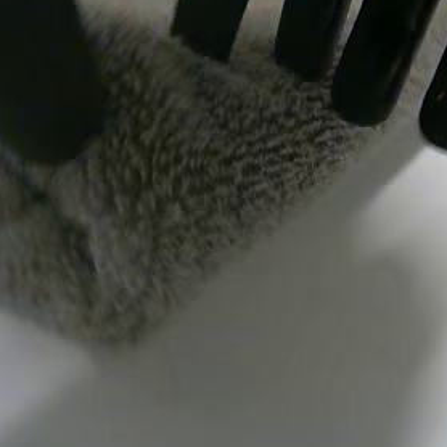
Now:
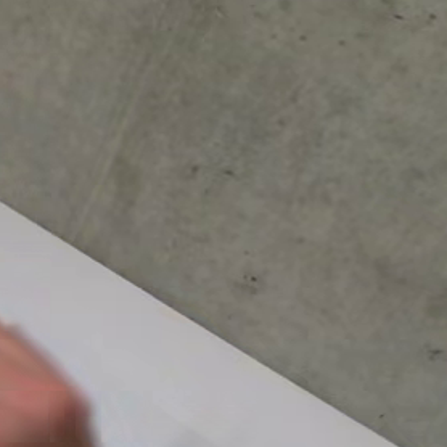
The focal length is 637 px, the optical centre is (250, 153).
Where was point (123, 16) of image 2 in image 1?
out of view
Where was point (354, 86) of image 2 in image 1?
out of view
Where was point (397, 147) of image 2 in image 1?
out of view
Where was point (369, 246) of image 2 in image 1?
out of view
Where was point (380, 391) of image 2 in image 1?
out of view
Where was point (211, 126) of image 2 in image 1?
out of view
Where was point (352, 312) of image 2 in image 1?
out of view
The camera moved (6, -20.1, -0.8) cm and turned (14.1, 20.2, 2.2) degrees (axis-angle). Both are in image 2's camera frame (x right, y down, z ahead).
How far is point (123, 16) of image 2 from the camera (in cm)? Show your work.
In image 1: out of view, so can't triangulate
Estimated depth ≈ 70.5 cm
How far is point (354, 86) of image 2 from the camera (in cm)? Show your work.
In image 1: out of view, so can't triangulate
Estimated depth ≈ 64.5 cm
